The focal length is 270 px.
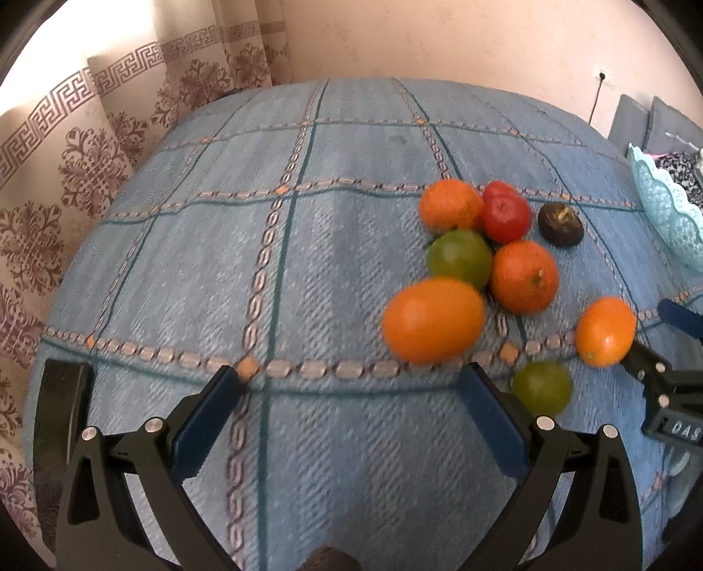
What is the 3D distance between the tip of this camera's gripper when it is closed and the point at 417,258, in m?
0.068

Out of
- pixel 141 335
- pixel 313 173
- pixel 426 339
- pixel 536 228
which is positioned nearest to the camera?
pixel 426 339

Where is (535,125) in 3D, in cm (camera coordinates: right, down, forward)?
(27.1, -23.9, 26.7)

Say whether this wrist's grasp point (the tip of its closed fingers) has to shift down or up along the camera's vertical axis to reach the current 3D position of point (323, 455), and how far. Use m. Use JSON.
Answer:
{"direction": "down", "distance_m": 0.031}

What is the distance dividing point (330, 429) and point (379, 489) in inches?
1.31

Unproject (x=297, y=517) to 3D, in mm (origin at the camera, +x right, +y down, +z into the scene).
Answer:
(-20, 90, 78)

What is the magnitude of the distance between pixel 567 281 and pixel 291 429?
181 millimetres

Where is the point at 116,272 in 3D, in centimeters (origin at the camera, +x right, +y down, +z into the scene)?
(-17.8, -1.3, 15.0)

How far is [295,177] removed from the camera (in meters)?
0.193

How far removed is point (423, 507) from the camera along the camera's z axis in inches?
3.15

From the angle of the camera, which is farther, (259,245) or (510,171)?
(510,171)

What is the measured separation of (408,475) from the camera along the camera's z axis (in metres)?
0.089

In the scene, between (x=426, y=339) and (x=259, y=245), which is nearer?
(x=426, y=339)

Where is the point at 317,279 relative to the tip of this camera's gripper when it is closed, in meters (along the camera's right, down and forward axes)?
(-0.016, -0.040, 0.010)

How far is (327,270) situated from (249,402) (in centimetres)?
7.7

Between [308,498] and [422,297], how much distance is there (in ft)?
0.304

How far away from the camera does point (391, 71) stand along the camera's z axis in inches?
32.76

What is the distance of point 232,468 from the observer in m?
0.088

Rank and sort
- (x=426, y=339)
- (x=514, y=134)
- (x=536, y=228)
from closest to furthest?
1. (x=426, y=339)
2. (x=536, y=228)
3. (x=514, y=134)

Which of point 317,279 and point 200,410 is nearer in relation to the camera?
point 200,410

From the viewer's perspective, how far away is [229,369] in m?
0.101

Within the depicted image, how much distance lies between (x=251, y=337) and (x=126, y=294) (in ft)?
0.355

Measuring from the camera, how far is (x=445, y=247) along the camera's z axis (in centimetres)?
11.6

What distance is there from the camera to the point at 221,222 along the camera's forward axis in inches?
6.67

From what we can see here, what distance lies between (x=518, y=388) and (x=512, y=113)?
412 millimetres

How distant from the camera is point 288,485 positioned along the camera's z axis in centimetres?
8.6

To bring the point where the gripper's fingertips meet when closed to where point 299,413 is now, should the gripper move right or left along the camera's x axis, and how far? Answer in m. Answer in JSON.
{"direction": "left", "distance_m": 0.020}
